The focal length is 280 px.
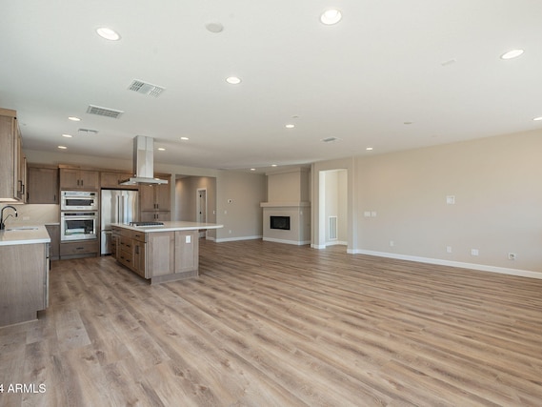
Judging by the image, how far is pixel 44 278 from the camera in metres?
3.23

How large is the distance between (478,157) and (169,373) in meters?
6.31

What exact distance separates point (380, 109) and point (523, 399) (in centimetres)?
328

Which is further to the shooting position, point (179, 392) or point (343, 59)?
point (343, 59)

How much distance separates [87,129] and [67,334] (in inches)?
141

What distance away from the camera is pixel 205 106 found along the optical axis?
3.78m

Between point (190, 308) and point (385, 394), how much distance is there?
95.8 inches

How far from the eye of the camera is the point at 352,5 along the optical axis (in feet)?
6.10

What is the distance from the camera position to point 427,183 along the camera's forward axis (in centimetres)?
619

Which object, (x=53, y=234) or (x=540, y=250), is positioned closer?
(x=540, y=250)

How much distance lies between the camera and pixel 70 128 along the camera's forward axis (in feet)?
16.3

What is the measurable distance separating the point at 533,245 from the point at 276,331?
5078mm

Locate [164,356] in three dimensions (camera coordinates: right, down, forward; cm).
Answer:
(-89, 128, 239)

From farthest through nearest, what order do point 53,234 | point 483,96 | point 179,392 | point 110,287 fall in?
point 53,234
point 110,287
point 483,96
point 179,392

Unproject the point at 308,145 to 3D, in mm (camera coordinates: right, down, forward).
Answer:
(823, -1272, 6097)

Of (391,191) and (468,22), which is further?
(391,191)

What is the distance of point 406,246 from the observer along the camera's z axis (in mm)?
6560

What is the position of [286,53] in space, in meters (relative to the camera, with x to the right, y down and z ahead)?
(0.14, -1.32, 2.47)

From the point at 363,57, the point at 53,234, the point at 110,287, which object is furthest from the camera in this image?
the point at 53,234

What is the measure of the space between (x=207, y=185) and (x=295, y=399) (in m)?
9.69

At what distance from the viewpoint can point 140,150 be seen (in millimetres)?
5537

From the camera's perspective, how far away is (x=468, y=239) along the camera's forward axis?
5.59m

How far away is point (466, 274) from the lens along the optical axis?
5138 mm
